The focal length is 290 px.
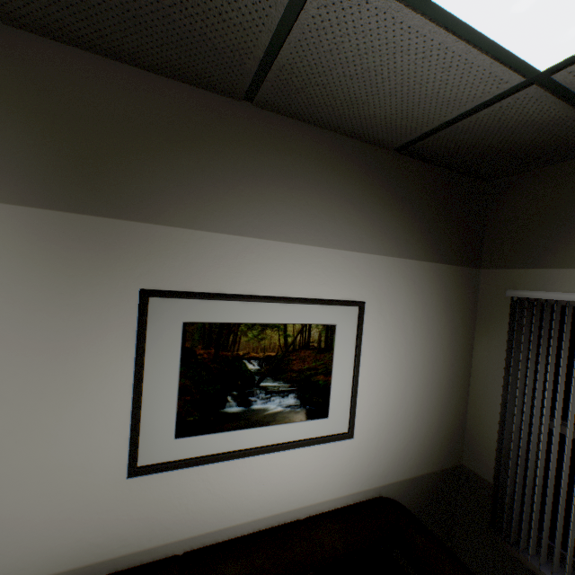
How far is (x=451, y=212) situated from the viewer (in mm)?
2152

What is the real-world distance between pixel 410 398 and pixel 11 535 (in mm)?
2247

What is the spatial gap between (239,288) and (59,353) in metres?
0.84

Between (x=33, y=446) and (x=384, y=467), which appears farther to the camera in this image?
(x=384, y=467)

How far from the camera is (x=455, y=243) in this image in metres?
2.19

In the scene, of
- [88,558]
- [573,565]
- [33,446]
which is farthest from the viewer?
[573,565]

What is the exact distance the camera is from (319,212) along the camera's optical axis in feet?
5.61

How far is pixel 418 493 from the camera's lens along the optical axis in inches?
85.7

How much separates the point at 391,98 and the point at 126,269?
4.87 feet

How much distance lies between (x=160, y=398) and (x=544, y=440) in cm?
234

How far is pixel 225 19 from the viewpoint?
102 centimetres

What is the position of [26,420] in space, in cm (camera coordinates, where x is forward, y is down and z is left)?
(121, 56, 110)

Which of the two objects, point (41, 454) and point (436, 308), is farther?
point (436, 308)

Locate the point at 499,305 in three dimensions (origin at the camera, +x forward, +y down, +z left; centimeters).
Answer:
(217, 13, -161)

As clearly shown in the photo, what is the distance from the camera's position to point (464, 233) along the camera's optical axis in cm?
222

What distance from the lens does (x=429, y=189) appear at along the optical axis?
2053mm

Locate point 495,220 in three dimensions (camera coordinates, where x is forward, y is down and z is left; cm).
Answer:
(224, -52, -162)

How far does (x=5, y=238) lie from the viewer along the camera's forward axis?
1154mm

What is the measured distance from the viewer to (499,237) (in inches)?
86.7

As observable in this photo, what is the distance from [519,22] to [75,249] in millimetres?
1844

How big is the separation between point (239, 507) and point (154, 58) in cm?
226

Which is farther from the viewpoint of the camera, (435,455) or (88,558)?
(435,455)

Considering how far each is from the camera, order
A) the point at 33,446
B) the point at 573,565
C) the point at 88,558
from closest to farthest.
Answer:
1. the point at 33,446
2. the point at 88,558
3. the point at 573,565
